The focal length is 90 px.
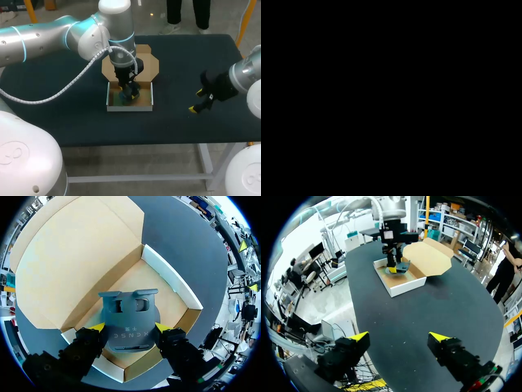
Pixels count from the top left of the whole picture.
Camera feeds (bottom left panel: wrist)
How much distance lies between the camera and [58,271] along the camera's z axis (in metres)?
0.071

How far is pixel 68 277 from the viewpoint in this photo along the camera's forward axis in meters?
0.079

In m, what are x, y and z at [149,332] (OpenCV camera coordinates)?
(0.020, 0.045, 0.086)

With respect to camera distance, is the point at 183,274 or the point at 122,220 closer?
the point at 122,220

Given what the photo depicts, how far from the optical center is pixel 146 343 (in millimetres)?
86

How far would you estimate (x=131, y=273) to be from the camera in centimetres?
14.2

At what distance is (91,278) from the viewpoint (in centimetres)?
9.3

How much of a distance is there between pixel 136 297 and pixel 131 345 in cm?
5.6

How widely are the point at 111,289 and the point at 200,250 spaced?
25.0 cm

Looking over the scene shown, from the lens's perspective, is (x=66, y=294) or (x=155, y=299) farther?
(x=155, y=299)

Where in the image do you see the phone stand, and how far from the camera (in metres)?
(128,323), 0.086 metres

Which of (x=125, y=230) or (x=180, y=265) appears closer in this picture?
(x=125, y=230)

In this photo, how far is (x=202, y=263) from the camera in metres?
0.156

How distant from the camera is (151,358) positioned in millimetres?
114

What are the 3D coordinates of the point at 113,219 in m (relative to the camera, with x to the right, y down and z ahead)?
(-0.022, -0.092, 0.078)

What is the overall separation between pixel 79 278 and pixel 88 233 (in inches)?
2.19

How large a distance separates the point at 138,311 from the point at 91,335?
0.056 metres

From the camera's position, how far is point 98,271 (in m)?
0.094
